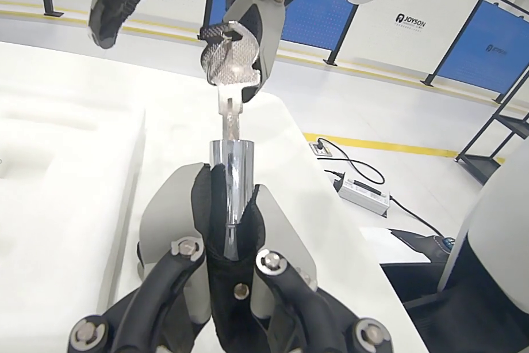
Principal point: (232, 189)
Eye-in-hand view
Could you estimate the x, y, z coordinates of the chrome lock relative to the camera? I'd like them in centimetres, and the axes are x right, y down, z forward. -> 0.0, -1.0, 10.9
Where in 3D space is the key, relative to the camera? Use the camera axes x right, y down, z forward and give the answer in centimetres. -> 0.0, -5.5, 11.6
